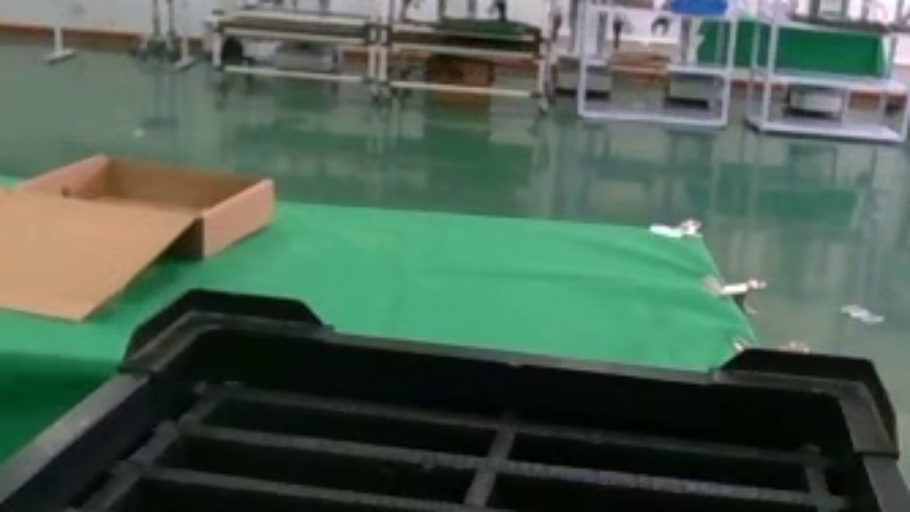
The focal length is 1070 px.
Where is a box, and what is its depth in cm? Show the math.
Pixel: (246, 211)
Endpoints: (20, 189), (268, 223)
Span in pixels = √((268 - 20)² + (223 - 189)²) = 250 px
Physical span ≈ 28.1 cm
Distance from the camera = focal length · physical span / span in pixels = 1070 · 28.1 / 250 = 120.3 cm
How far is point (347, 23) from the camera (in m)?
6.499
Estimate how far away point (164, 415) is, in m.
0.462
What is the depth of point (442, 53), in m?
6.545
